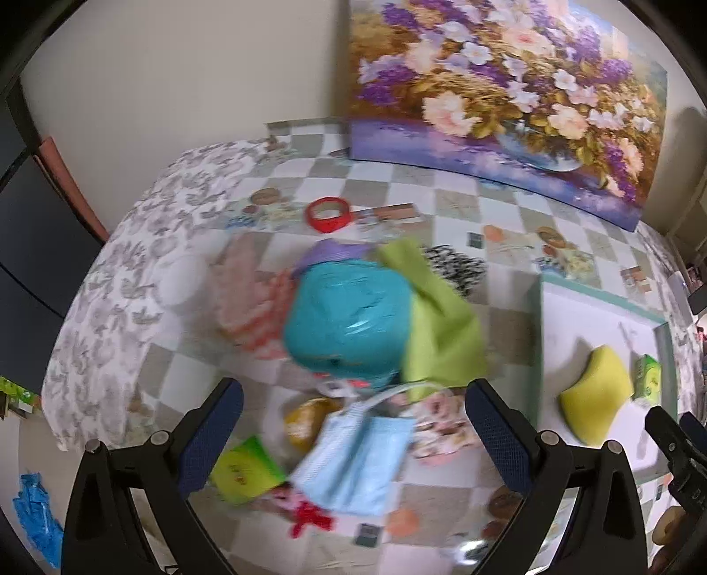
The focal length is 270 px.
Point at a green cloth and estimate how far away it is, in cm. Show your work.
Position in the image: (438, 327)
Edge pixels: (420, 248), (449, 386)
Apparent span = sqrt((449 - 420)^2 + (386 - 248)^2) = 141 px
True span ≈ 12.4 cm
Distance = focal length * true span / apparent span = 270 * 12.4 / 141 = 23.7 cm
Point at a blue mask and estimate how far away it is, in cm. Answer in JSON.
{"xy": [358, 460], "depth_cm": 17.8}
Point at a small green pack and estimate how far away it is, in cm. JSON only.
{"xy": [245, 469], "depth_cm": 18.2}
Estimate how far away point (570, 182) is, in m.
0.31
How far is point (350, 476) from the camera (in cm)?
17.4
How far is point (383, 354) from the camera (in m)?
0.16
